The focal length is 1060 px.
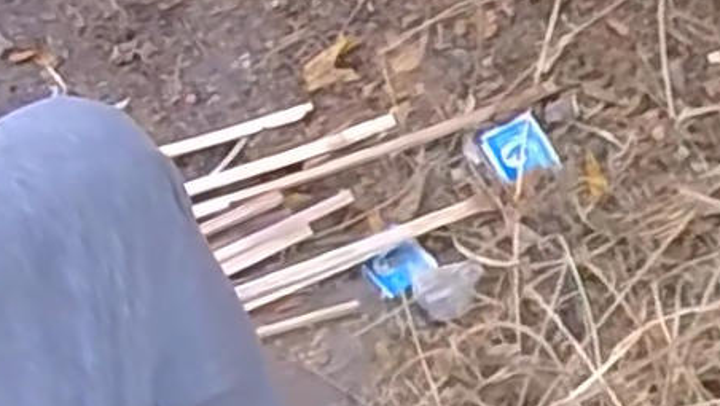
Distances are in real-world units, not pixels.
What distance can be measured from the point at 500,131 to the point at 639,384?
0.293 metres

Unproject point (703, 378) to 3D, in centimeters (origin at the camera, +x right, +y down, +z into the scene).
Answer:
(29.4, 15.1, 92.7)

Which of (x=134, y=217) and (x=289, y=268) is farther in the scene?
(x=289, y=268)

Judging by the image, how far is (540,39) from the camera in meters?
1.107

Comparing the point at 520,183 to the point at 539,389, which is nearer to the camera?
the point at 539,389

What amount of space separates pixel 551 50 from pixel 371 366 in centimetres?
37.8

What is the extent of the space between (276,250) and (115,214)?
53.9 centimetres

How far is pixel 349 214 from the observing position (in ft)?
3.463

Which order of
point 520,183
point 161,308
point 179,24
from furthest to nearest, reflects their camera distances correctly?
point 179,24, point 520,183, point 161,308

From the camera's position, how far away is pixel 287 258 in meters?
1.024

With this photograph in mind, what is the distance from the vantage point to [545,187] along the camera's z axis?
1.039m

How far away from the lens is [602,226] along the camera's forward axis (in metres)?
1.013

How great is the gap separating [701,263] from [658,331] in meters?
0.108

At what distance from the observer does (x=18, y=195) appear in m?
0.486

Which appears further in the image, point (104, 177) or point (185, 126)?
point (185, 126)

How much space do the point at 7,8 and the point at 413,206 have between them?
520mm

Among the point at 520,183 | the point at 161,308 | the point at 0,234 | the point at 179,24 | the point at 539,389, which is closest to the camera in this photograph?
the point at 0,234

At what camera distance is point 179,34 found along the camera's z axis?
1156mm

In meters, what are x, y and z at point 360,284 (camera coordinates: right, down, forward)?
(0.001, 0.080, 1.039)

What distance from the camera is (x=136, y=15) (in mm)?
1168

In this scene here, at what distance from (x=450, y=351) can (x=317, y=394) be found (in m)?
0.127

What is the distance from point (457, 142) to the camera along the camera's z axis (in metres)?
1.068

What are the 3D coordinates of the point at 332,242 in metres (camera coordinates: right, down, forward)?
(-0.027, 0.039, 1.035)
